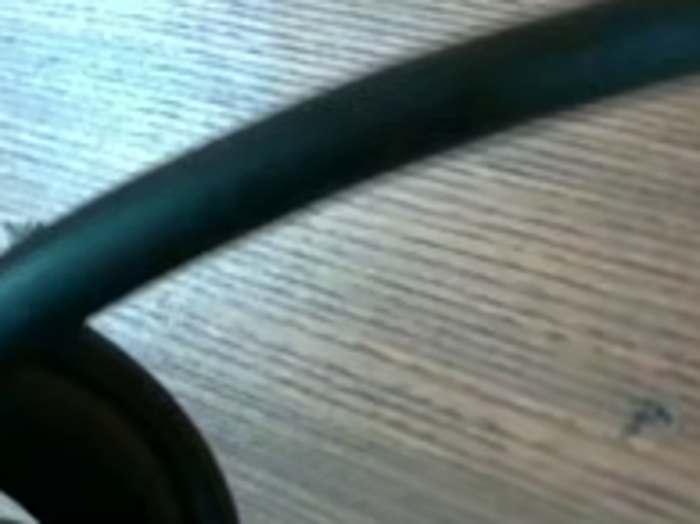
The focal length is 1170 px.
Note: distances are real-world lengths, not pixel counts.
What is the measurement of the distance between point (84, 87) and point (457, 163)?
0.09 metres

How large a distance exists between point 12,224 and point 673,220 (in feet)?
0.46

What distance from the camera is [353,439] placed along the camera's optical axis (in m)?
0.23

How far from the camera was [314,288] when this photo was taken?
231mm

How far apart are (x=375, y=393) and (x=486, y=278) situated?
0.03m

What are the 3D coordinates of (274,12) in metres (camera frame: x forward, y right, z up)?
(0.239, -0.016, 0.050)

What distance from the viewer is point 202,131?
24.2 centimetres

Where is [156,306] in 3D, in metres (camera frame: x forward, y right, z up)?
(0.244, -0.041, -0.010)

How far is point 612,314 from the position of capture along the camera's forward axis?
21.2 centimetres

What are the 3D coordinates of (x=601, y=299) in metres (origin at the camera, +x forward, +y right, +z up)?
(0.213, 0.042, -0.007)

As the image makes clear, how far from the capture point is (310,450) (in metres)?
0.23

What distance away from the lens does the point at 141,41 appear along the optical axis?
25.0 centimetres

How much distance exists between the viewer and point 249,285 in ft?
0.77

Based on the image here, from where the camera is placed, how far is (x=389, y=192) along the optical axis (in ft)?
0.75

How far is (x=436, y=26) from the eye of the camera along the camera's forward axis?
0.23 m

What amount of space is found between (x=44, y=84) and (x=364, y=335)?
0.10m
